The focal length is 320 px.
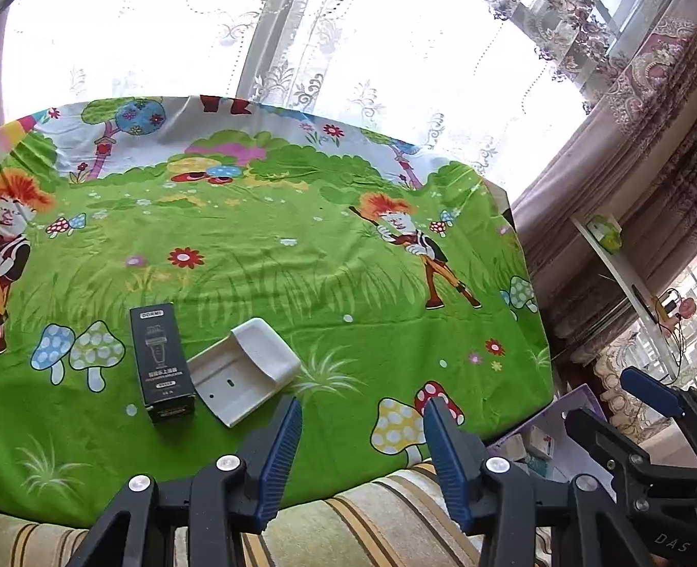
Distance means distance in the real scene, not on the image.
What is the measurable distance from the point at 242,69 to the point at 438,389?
70.2 cm

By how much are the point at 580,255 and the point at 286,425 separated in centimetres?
166.4

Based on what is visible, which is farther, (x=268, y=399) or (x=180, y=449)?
(x=268, y=399)

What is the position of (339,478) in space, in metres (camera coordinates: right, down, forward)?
(-0.008, 0.155, 0.219)

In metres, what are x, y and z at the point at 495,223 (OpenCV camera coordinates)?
(0.251, -0.108, 0.498)

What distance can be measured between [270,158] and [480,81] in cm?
58.5

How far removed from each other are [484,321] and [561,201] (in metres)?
0.72

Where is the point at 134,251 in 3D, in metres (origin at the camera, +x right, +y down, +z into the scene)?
(-0.235, -0.042, 0.290)

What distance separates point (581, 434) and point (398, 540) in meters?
0.12

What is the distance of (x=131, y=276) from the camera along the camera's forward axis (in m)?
0.27

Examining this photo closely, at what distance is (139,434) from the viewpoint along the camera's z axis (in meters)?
0.18

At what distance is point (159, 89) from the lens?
0.49m

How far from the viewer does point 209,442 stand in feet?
0.66

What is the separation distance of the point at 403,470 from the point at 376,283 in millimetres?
228

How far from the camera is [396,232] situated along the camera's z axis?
49.8cm

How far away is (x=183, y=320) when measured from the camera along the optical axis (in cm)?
26.3

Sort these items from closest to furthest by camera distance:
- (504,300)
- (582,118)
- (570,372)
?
(504,300) → (582,118) → (570,372)

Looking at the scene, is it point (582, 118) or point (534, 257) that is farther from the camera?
point (534, 257)

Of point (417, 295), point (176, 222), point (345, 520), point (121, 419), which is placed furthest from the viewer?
point (417, 295)

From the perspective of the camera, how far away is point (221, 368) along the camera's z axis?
0.806 feet

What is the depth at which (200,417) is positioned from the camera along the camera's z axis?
212mm

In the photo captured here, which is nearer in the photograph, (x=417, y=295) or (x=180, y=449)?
(x=180, y=449)

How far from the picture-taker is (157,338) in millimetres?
203
